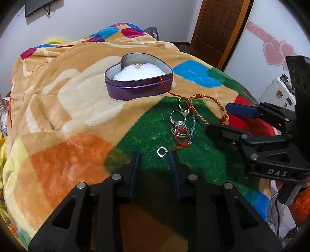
Compute the depth of the blanket @ (64, 109) in camera coordinates. Reply in plain English.

Around 5.6 in.

How far is the blanket @ (64, 109) away from pixel (221, 86)? Reply in plain English.

approx 11.2 in

Which one's further back, the purple heart-shaped tin @ (138, 87) or pixel (78, 127)? Reply in plain English.

That would be the purple heart-shaped tin @ (138, 87).

Pixel (213, 174) nearer to the lens than pixel (144, 59)? Write 1 for yes and 0 for no.

1

Depth reading at pixel (131, 184)? Reply in plain English.

2.9 in.

